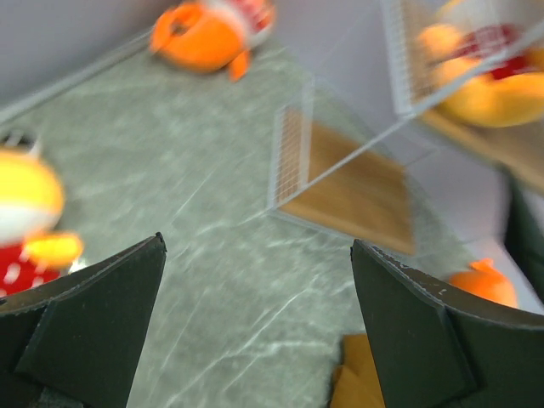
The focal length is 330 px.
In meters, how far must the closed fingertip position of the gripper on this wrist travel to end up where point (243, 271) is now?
0.284

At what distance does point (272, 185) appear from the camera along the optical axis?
1.604ft

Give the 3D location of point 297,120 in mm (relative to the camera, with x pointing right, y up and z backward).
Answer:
(46, 145, -562)

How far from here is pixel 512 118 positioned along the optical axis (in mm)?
291

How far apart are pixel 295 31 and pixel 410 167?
0.353 metres

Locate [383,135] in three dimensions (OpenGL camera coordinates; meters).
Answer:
(0.105, 0.066, -0.310)

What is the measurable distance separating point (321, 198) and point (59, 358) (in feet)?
1.528

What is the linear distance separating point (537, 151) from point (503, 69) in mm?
180

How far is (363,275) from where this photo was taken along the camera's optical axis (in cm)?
13.1

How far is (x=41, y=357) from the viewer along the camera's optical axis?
7.1 centimetres

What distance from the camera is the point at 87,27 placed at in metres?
0.387

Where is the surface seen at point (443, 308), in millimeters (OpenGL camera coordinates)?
(38, -23, -72)

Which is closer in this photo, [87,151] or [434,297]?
[434,297]

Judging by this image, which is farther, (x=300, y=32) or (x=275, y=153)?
(x=300, y=32)

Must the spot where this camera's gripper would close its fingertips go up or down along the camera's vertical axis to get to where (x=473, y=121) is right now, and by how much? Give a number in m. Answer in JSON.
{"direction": "up", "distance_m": 0.097}

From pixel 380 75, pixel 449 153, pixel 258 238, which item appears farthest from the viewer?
pixel 449 153

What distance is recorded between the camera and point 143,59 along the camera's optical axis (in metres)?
0.455

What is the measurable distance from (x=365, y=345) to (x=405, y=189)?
1.112 feet

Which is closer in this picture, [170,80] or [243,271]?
[243,271]

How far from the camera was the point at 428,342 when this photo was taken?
7.6 cm

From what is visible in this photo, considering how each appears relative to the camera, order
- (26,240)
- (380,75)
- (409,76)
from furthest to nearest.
1. (380,75)
2. (409,76)
3. (26,240)

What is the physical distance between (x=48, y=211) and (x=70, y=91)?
7.42 inches

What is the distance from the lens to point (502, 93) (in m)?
0.284

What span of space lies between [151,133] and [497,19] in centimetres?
39.1

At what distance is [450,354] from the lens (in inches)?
2.63

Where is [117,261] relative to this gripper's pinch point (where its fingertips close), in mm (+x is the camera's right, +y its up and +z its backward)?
(-45, -1, 40)

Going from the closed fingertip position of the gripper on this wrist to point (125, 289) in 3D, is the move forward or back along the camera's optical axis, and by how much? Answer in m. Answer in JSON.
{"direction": "back", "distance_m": 0.039}
